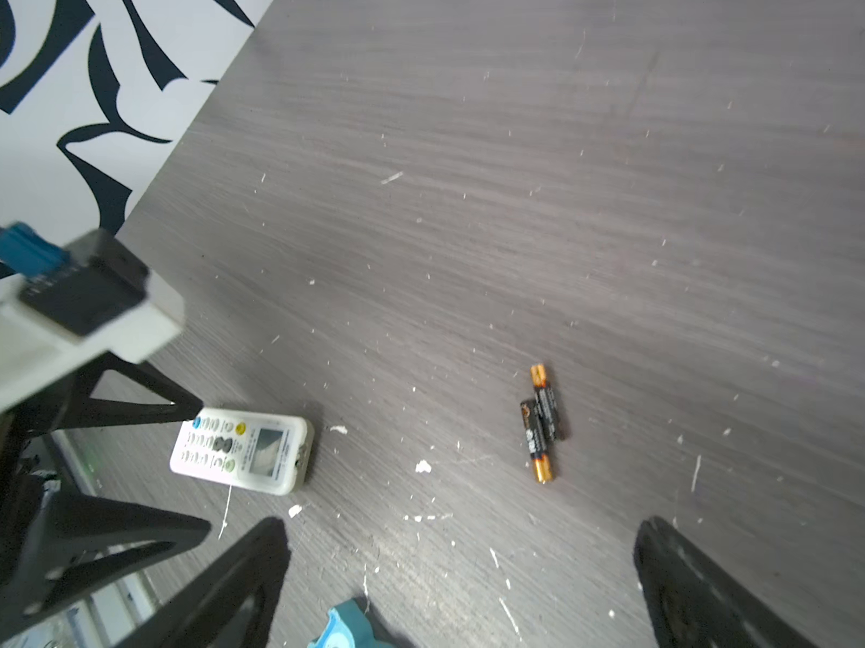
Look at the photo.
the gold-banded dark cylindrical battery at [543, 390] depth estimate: 21.4 centimetres
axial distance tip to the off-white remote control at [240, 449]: 14.4 centimetres
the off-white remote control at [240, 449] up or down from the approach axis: Down
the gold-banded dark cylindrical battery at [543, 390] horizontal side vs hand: Right
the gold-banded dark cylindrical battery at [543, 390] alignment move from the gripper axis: 4.9 centimetres right / 3.9 centimetres down
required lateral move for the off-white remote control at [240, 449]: Left
